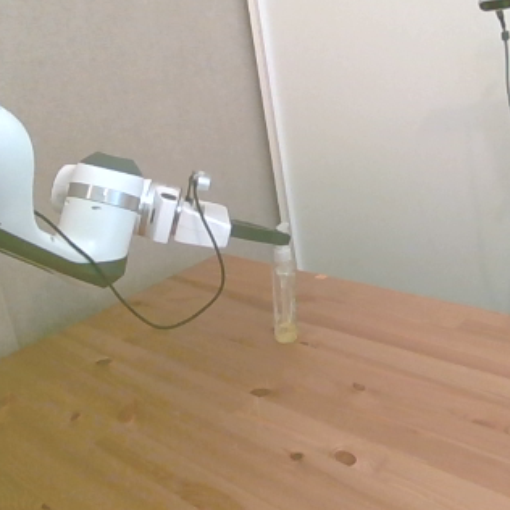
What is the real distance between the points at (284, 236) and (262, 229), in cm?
3.9
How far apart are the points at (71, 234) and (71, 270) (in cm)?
5.3
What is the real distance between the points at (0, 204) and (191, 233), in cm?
27.6
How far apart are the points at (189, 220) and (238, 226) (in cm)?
10.4
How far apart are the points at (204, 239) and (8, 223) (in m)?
0.27
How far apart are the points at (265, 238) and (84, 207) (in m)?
0.28
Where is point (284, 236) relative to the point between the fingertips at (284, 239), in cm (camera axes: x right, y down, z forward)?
0.0, -0.6, -1.0
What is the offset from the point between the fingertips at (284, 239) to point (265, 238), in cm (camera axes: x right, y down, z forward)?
-2.9, -0.4, -2.0
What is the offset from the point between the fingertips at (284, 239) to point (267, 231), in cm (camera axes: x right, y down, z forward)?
-2.6, -1.4, -2.1
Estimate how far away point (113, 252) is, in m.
0.83
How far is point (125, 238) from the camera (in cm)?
84.4
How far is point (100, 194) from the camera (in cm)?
82.3
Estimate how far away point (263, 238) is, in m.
0.99
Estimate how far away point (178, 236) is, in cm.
88.8
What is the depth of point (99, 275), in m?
0.81
